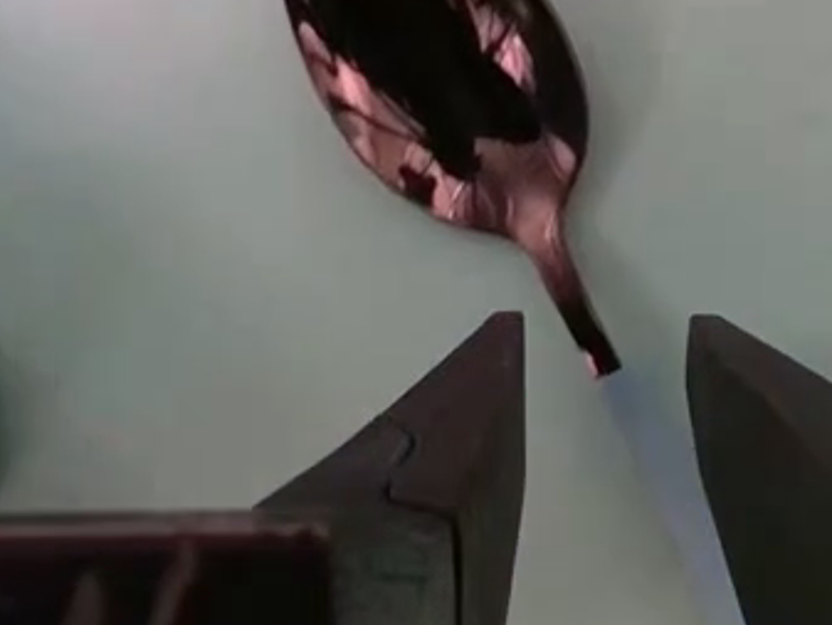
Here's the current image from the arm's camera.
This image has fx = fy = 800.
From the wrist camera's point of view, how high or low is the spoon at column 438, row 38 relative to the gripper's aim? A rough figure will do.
Shift 41 mm up to line up.
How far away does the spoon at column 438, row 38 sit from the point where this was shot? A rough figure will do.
I'd say 99 mm.
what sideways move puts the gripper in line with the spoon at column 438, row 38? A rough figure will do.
About 22 mm left.
